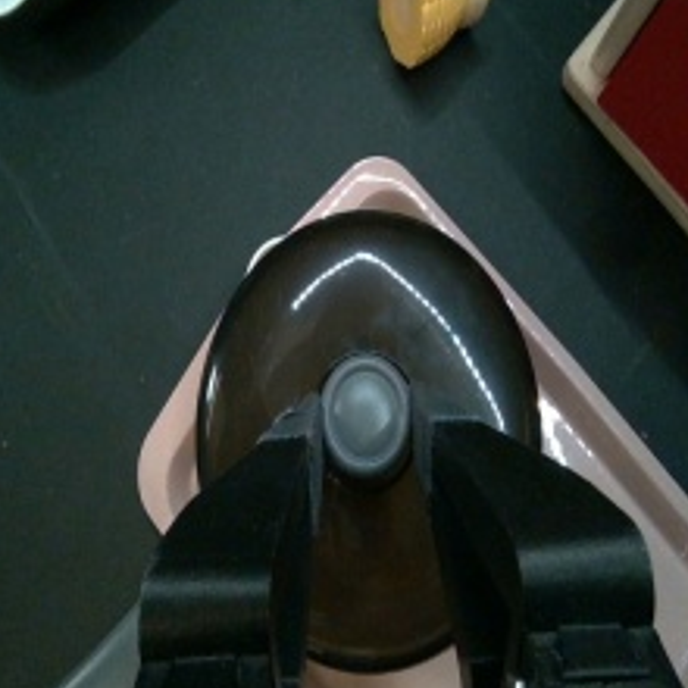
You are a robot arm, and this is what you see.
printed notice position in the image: No printed notice visible.
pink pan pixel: <658, 523>
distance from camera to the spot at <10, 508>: 20.0 cm.
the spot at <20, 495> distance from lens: 20.1 cm.
